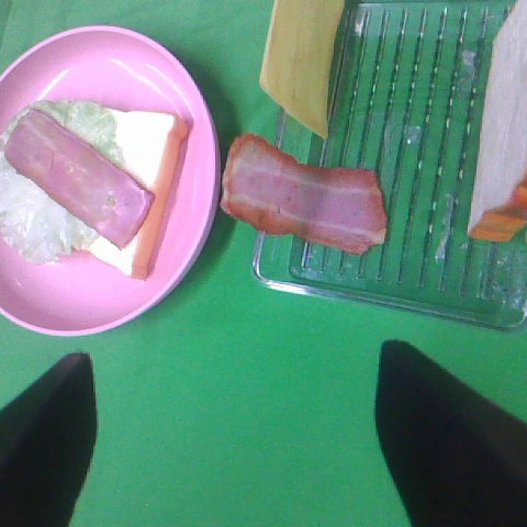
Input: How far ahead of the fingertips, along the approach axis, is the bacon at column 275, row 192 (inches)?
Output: 7.3 inches
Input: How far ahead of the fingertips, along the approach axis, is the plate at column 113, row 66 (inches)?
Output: 12.6 inches
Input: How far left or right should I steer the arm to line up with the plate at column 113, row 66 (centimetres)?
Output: left 7.6 centimetres
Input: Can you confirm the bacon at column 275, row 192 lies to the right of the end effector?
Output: yes
